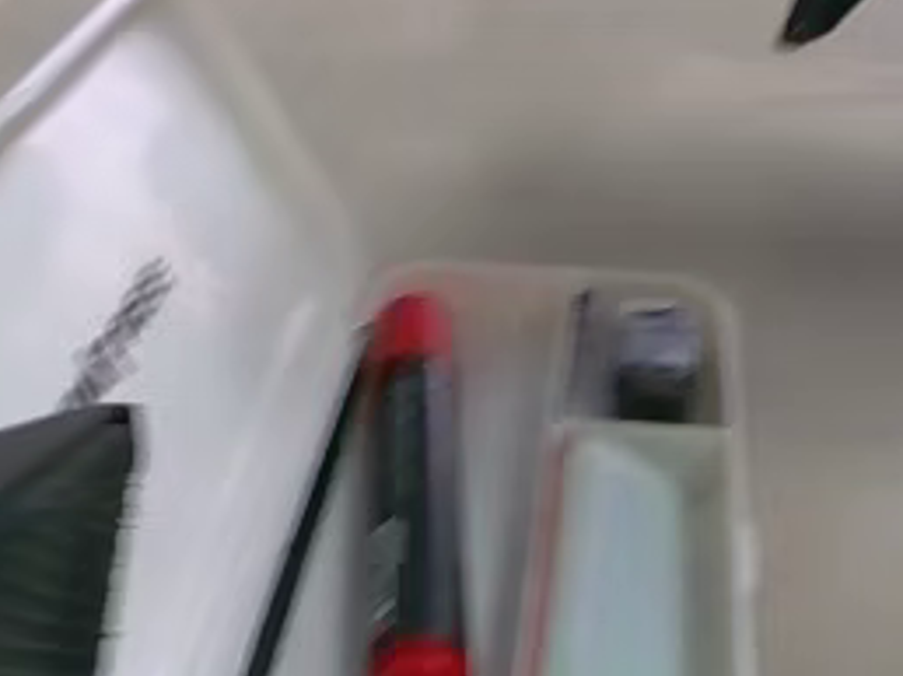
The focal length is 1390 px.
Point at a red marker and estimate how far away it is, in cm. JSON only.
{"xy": [418, 621], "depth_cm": 23.4}
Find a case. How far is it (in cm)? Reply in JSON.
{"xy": [138, 243], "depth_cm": 26.3}
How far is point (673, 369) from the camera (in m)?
0.31
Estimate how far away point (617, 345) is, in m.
0.32
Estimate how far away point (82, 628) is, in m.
0.09
